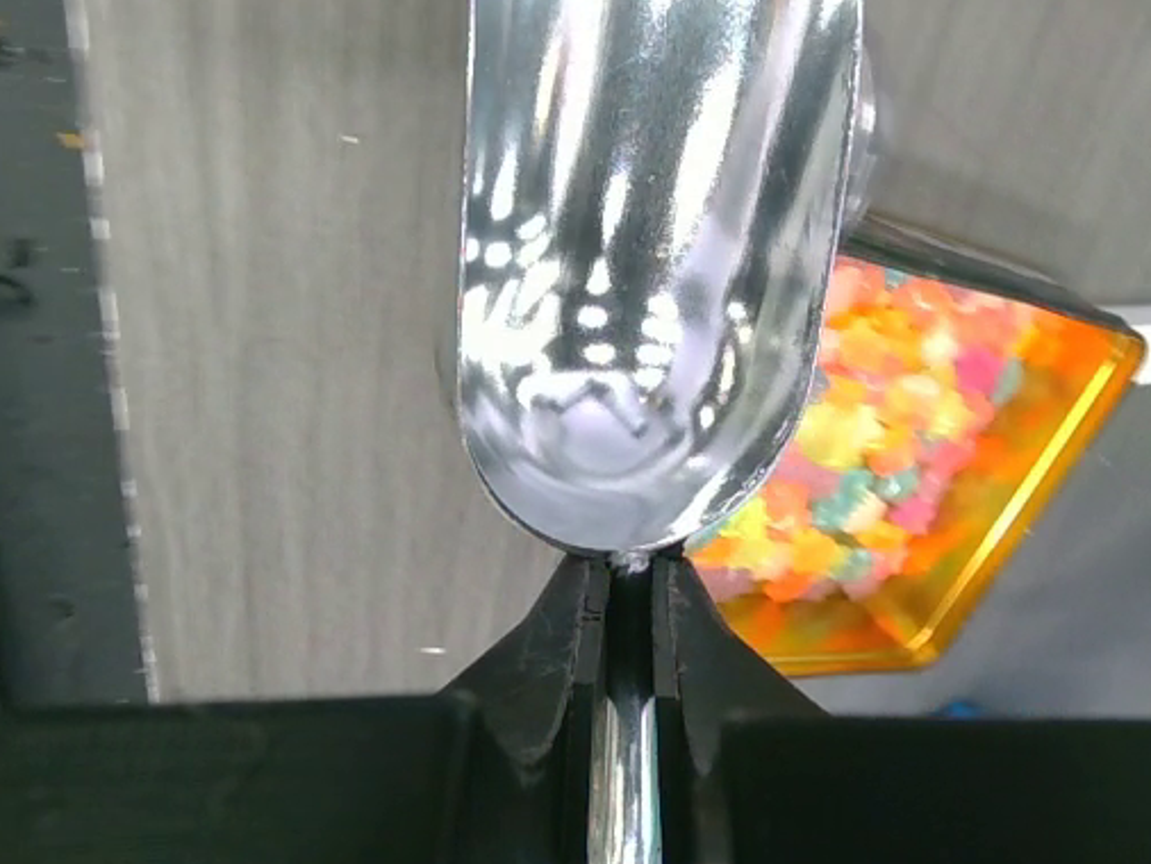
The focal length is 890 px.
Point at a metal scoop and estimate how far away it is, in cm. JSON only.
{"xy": [665, 67], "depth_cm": 11.4}
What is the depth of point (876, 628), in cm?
40.5
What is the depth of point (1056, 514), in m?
0.47
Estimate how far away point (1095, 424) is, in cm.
33.8
